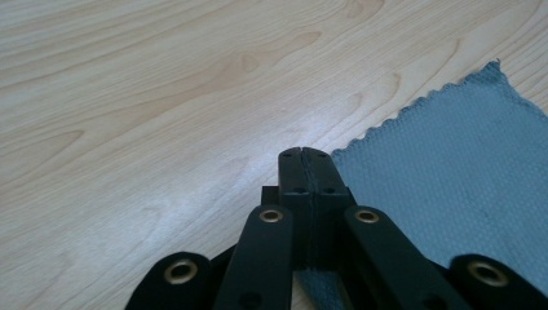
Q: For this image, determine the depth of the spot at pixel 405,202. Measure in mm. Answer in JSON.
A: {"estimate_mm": 147}
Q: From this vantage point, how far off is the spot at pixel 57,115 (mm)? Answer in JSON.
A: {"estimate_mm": 158}
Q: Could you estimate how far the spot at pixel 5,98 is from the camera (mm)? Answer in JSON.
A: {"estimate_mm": 160}
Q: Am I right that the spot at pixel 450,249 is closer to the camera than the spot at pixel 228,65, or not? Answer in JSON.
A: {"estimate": true}
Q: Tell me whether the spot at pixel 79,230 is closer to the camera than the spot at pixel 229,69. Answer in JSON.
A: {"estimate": true}
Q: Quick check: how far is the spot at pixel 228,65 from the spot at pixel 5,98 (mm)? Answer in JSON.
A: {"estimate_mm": 129}
